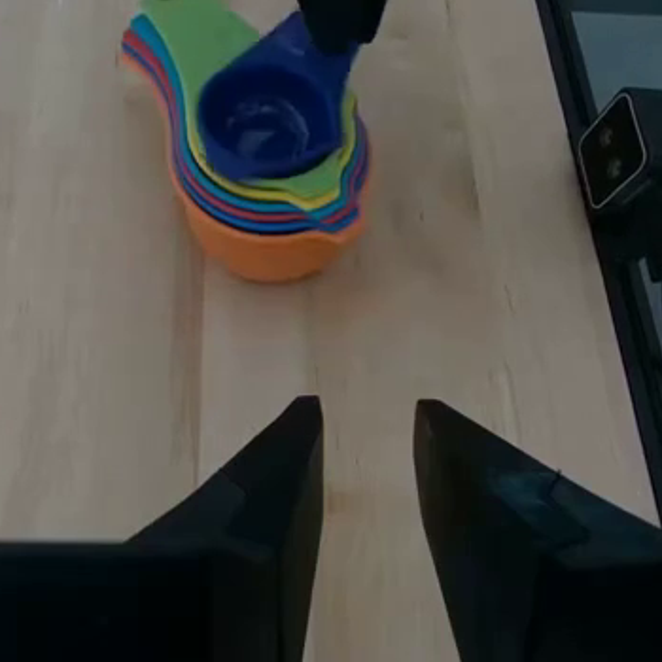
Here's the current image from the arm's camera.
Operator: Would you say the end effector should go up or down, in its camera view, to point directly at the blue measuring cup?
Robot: up
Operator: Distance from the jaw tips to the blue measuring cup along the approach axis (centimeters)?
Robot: 17.0
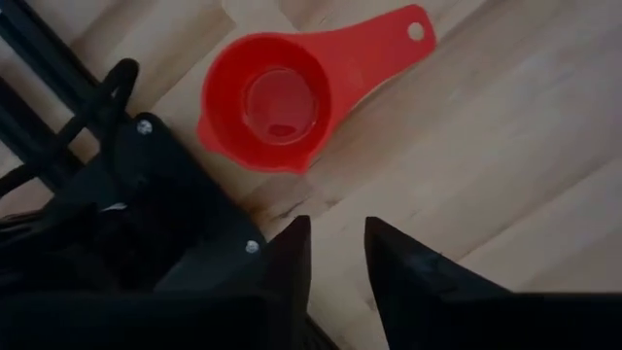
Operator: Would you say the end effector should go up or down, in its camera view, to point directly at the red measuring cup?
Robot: up
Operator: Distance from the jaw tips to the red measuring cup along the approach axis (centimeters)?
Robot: 12.0
